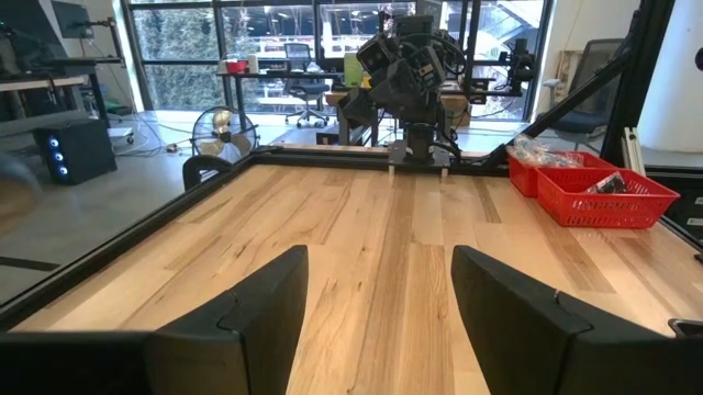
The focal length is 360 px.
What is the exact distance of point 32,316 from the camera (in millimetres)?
349

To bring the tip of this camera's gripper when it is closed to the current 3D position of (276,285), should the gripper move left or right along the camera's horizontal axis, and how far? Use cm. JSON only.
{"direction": "left", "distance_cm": 2.6}

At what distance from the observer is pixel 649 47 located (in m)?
0.588

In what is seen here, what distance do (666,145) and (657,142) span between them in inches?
3.03

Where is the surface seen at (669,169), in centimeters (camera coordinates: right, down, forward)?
(62.6, -6.2, 69.7)

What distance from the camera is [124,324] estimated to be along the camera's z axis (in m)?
0.339

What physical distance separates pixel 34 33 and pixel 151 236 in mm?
4087

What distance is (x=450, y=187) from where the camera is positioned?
669 mm

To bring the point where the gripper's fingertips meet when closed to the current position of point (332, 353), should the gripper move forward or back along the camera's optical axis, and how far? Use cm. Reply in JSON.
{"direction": "forward", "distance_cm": 19.5}

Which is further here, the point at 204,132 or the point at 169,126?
the point at 169,126

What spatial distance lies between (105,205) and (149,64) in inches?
99.14

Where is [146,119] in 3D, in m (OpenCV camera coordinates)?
(-2.621, -1.037, 4.466)

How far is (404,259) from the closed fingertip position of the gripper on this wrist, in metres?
0.341

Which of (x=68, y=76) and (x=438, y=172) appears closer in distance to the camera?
(x=438, y=172)

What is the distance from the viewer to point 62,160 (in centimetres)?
312.1

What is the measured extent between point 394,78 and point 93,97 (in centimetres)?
436.0

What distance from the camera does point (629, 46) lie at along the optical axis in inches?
23.64

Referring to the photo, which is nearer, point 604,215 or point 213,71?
point 604,215

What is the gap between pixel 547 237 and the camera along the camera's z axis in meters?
0.489

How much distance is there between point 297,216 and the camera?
0.557 metres

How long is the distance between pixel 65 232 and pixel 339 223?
8.812 feet

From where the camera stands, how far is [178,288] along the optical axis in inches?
15.40

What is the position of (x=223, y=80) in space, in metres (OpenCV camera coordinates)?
(-1.619, -1.496, 4.401)

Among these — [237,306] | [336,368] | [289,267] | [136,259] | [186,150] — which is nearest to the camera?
[237,306]

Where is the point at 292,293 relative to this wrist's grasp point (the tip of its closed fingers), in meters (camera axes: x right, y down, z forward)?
(-0.024, 0.003, -0.026)

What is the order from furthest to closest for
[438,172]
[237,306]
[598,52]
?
[598,52], [438,172], [237,306]

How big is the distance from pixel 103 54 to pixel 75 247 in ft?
9.006
